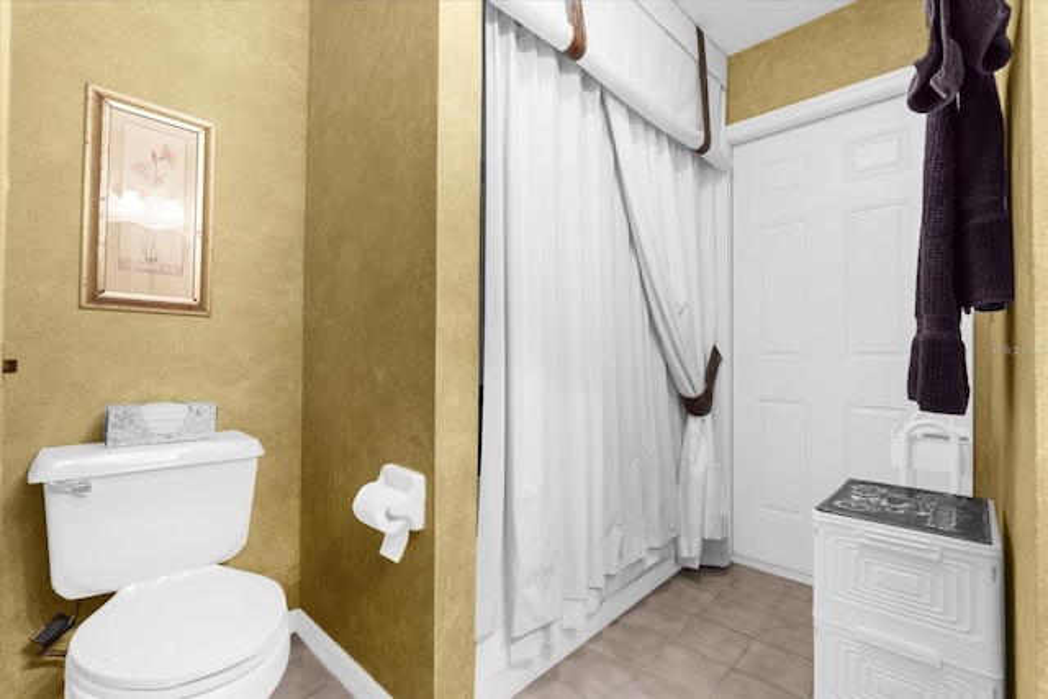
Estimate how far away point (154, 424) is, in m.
1.445
